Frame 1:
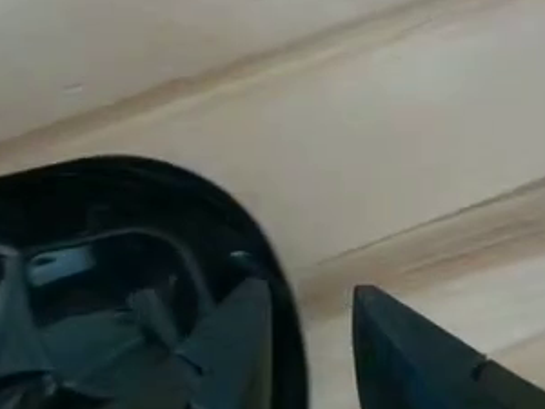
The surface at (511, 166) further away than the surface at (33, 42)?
yes
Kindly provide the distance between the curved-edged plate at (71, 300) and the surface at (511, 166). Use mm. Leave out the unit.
116
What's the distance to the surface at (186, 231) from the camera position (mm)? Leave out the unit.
141
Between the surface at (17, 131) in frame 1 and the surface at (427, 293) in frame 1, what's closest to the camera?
surface at (17, 131) in frame 1
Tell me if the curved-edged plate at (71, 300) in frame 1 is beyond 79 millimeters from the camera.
yes
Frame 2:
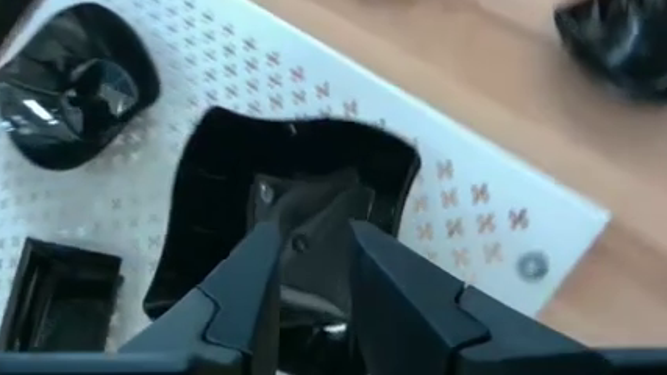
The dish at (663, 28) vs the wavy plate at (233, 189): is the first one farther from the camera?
yes
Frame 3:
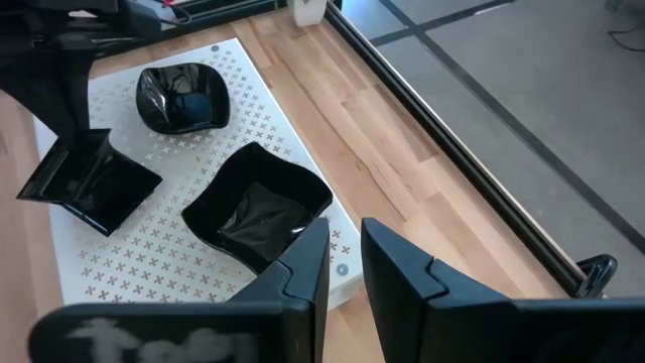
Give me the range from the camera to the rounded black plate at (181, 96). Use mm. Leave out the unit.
314
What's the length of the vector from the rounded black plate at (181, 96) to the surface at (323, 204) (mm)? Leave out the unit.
177
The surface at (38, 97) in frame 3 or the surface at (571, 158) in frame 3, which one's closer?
surface at (38, 97) in frame 3
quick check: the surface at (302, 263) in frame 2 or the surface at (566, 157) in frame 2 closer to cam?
surface at (302, 263) in frame 2
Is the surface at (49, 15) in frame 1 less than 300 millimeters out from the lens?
yes
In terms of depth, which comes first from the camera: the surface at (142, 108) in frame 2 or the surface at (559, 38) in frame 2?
surface at (142, 108) in frame 2
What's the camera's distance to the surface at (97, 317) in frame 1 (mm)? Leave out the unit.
142
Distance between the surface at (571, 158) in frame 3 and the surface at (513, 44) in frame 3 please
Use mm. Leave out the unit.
853
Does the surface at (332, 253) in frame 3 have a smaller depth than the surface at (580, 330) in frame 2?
yes
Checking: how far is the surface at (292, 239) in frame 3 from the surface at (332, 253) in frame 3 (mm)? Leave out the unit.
44
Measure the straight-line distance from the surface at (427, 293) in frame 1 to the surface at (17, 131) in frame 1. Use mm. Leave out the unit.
113
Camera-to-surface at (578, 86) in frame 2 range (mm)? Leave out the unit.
347
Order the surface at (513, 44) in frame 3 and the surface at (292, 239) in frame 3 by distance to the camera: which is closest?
surface at (292, 239) in frame 3
